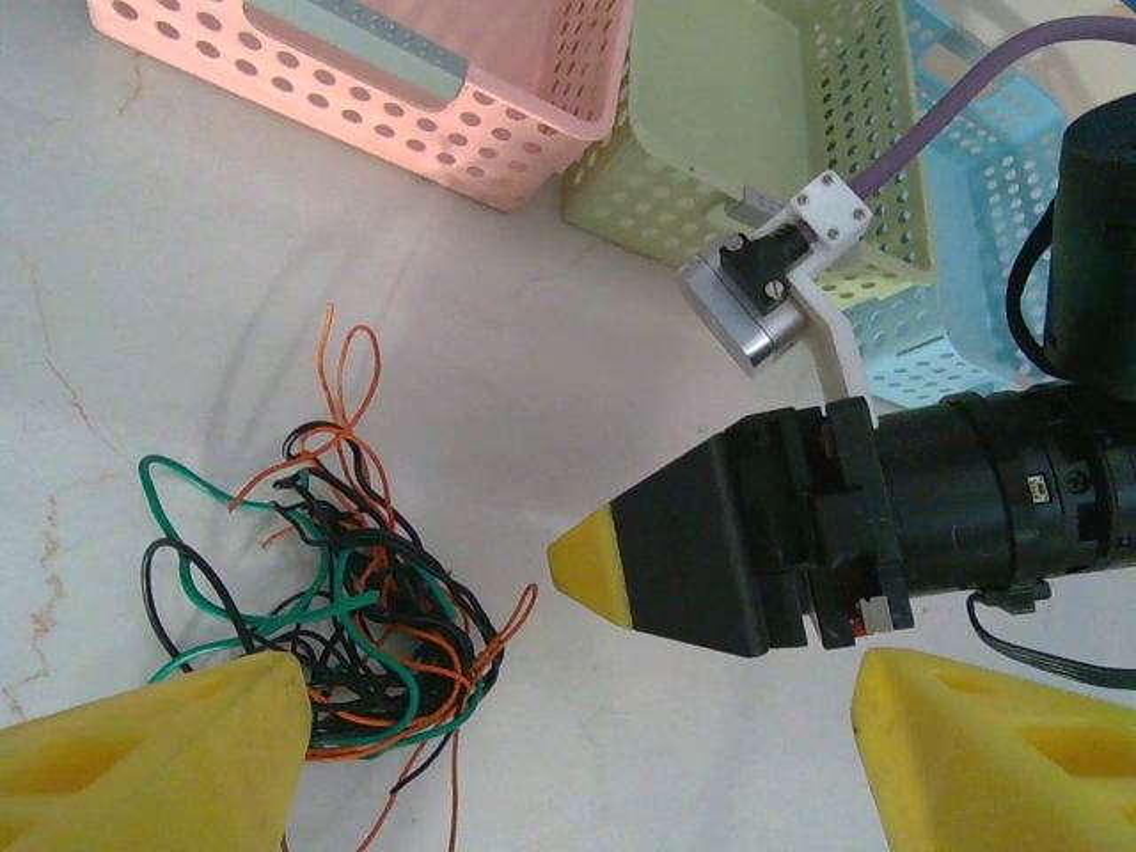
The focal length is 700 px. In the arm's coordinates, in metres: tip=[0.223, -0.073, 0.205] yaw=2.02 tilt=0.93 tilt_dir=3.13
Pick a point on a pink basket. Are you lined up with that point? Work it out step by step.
Pink basket: pixel (535, 102)
Spot straight below the gripper: (320, 683)
Gap right in the picture ≈ 0.045 m
Gap up in the picture ≈ 0.216 m
Picture right, in the arm's axes = (cos(yaw), sin(yaw)) = (cos(2.02), sin(2.02)) = (-0.434, 0.901)
Picture up, in the arm's axes = (-sin(yaw), cos(yaw)) = (-0.901, -0.434)
Move = gap right × picture right + gap up × picture up = 0.045 × (-0.434, 0.901) + 0.216 × (-0.901, -0.434) = (-0.214, -0.053) m
Target = tip + move = (0.223, -0.073) + (-0.214, -0.053) = (0.009, -0.126) m
Length of the move = √((-0.214)² + (-0.053)²) = 0.220 m
Lined up (within 0.02 m)? 0.220 ≥ 0.02, so no
